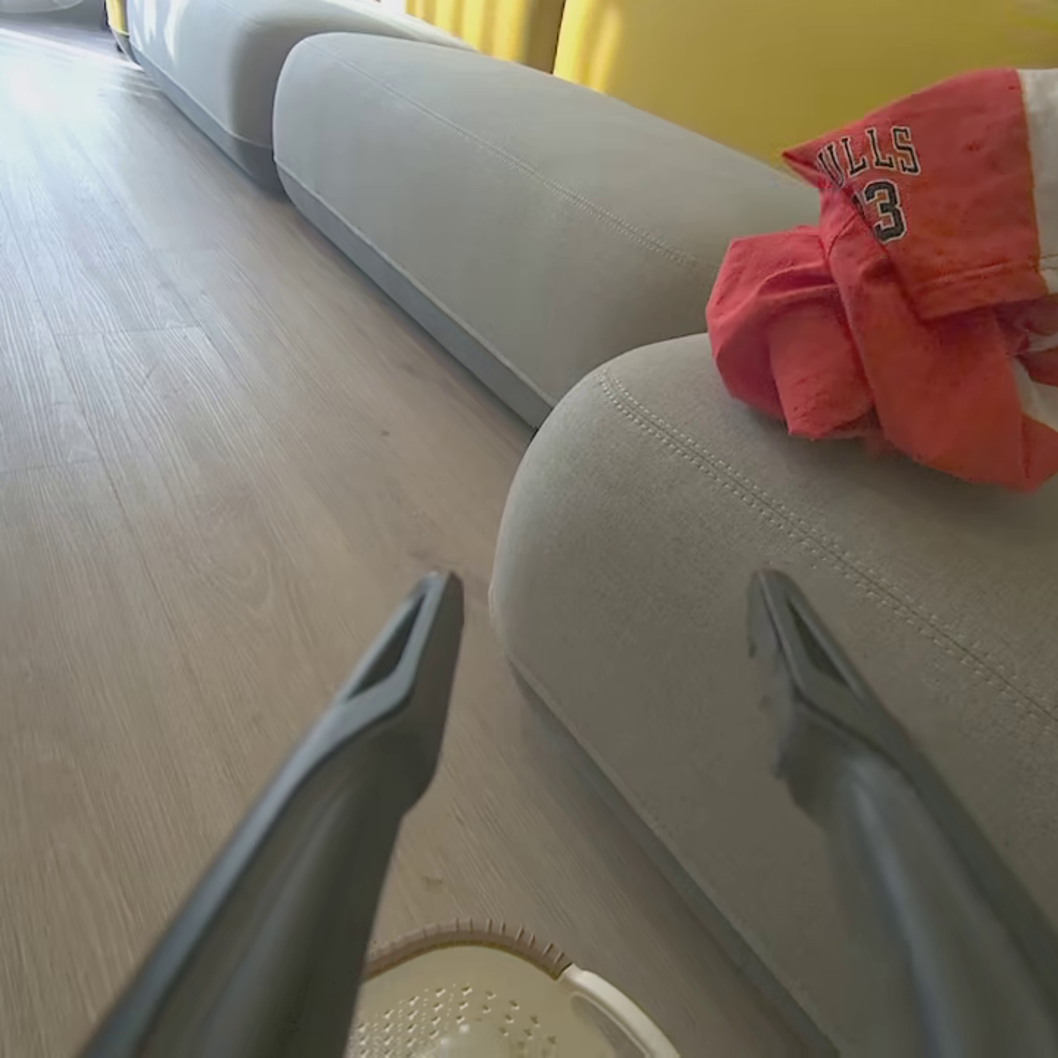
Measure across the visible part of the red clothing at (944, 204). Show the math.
True size ≈ 17.7 cm
Edges: (884, 440), (980, 70)
Apparent size = √((980 − 884)² + (440 − 70)²) = 382 px
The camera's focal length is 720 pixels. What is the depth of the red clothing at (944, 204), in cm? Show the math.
Depth = focal length × true size / apparent size = 720 × 17.7 / 382 = 33.4 cm
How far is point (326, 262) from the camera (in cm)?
137.3
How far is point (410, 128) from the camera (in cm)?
103.8
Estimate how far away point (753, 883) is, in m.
0.398
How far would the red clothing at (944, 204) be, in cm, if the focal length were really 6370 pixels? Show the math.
Depth = focal length × true size / apparent size = 6370 × 17.7 / 382 = 295.2 cm
